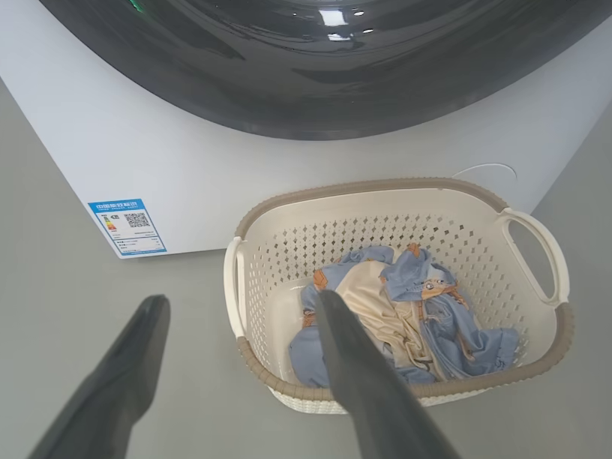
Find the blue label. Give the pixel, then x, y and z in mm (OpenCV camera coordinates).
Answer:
(127,226), at (-222, -3, 436)

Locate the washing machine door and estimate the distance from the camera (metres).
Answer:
(335, 88), 0.302 metres

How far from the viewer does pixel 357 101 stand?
311 millimetres

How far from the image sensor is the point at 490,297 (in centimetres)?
40.7

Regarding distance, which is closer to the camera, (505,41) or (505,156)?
(505,41)

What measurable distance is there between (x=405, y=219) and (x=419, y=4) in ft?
0.750

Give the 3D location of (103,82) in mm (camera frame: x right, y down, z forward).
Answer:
(-169, -125, 292)

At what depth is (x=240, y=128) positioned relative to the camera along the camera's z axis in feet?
1.036

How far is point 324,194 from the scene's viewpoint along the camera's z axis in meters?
0.417

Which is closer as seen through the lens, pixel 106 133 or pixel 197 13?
pixel 197 13

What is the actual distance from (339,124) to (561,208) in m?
0.423

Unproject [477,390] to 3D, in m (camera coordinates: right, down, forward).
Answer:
(0.123, 0.117, 0.284)

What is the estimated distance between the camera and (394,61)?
29.5 cm

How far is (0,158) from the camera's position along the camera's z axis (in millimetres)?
629

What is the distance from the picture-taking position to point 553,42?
29.1 centimetres

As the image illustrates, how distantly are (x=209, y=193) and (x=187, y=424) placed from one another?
0.831 ft

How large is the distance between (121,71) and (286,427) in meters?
0.366

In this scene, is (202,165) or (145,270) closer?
(202,165)

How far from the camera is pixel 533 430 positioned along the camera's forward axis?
0.390 metres
